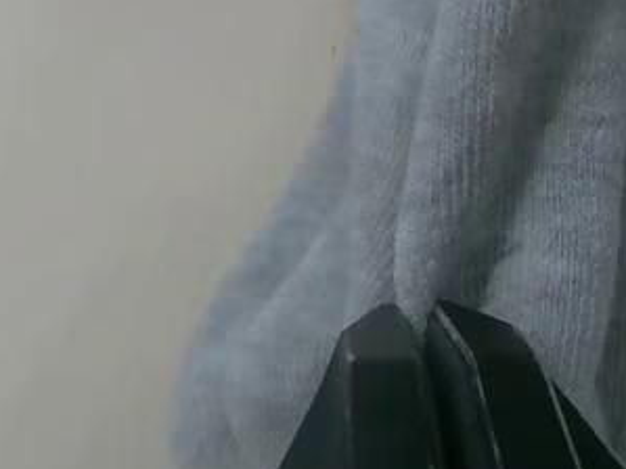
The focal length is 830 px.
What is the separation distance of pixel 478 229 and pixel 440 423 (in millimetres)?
27

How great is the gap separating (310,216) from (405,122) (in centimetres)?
2.8

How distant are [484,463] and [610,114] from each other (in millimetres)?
55

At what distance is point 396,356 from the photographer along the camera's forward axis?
7.6 cm

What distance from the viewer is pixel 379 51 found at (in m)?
0.112

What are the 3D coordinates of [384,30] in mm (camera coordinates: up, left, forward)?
(28, -10, 113)

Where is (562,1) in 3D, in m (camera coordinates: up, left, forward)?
(0.028, -0.030, 0.099)

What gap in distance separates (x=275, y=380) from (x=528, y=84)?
5.2cm

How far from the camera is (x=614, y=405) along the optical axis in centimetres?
10.4

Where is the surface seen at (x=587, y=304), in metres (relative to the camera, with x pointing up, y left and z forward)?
(-0.008, -0.032, 0.095)

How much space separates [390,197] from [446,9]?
0.024m

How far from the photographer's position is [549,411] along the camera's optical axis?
0.226 ft

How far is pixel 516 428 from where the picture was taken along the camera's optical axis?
0.066 metres

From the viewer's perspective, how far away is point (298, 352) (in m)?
0.113

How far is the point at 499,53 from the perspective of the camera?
9.6 centimetres

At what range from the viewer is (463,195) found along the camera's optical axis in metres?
0.094

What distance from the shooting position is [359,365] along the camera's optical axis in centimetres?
7.5
